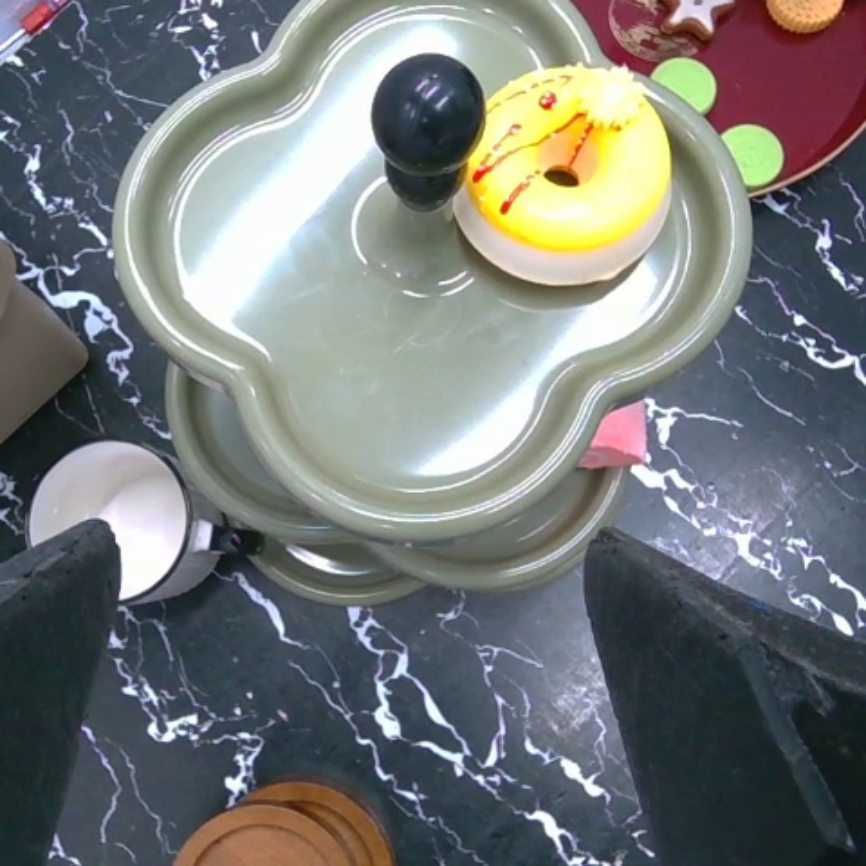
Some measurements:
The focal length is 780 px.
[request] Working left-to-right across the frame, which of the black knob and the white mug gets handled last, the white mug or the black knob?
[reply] The black knob.
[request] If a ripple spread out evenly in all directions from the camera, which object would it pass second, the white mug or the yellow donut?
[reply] The white mug.
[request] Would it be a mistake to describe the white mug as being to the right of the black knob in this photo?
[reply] Yes.
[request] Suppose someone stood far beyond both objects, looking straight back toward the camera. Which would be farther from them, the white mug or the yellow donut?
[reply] The yellow donut.
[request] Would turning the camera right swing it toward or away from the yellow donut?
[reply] Toward.
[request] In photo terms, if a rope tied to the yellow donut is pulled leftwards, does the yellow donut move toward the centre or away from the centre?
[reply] Toward the centre.
